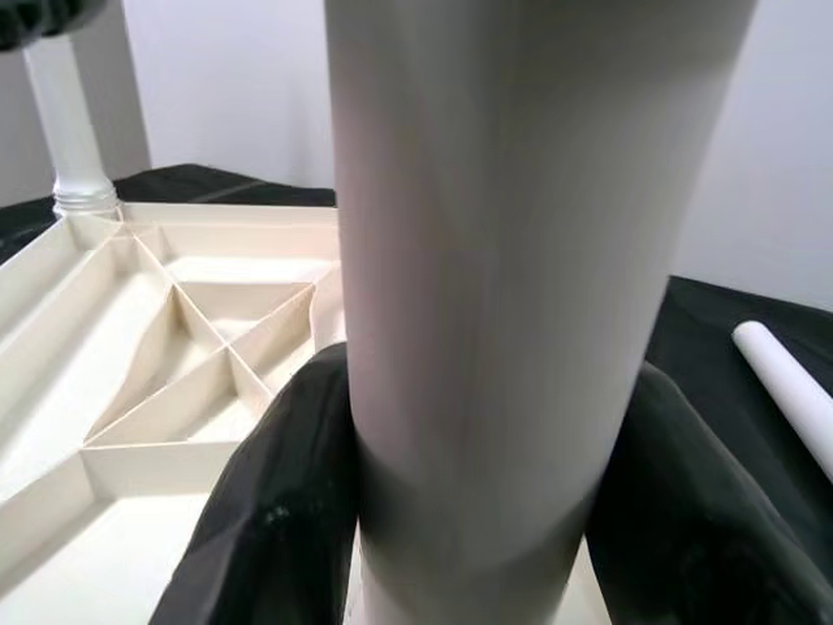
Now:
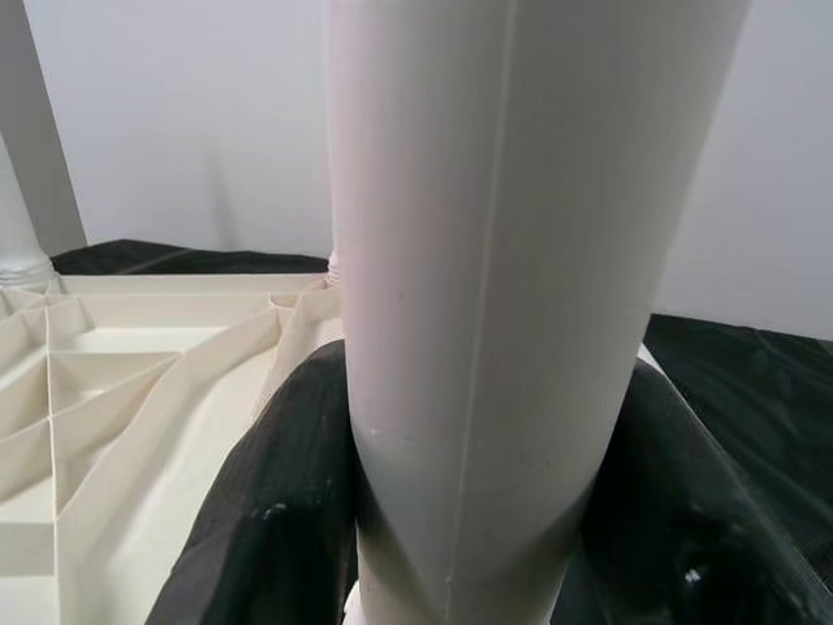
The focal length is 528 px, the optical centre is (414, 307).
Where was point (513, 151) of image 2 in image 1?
out of view
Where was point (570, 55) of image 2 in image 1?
out of view
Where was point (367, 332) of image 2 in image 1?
moved
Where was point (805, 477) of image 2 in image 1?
out of view
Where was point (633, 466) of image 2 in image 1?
on the gripper
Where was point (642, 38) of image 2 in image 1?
out of view
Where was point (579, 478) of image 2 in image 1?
on the gripper
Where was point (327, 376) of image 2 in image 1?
on the gripper
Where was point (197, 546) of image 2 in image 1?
on the gripper
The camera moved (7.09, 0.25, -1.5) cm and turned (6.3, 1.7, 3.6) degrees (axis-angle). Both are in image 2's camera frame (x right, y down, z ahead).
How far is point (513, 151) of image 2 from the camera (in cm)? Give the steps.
In image 1: out of view, so can't triangulate
Estimated depth ~ 5.1 cm
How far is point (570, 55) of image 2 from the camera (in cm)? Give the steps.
In image 1: out of view, so can't triangulate
Estimated depth ~ 4.7 cm
